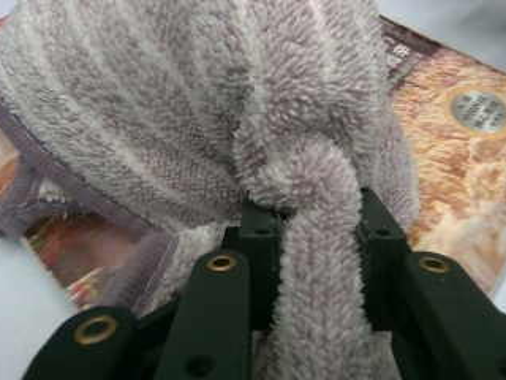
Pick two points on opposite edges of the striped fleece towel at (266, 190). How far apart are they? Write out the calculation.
Actual size ≈ 12.2 cm
Edges: (10, 190), (416, 190)
Size in pixels = 416 − 10 = 406 px
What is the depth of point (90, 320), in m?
0.06
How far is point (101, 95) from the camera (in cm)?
8.6
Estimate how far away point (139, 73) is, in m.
0.08
